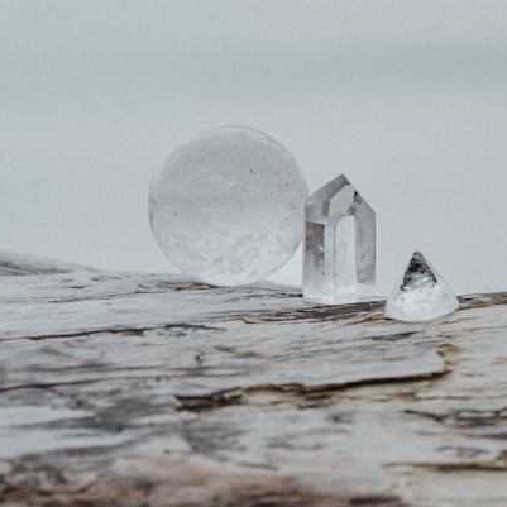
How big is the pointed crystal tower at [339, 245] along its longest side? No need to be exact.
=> 0.05 metres
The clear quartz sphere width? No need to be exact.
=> 0.06 metres
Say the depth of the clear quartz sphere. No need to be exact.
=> 0.71 metres
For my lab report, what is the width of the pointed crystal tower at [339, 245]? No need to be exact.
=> 0.03 metres
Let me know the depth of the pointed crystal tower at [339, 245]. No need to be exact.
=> 0.70 metres
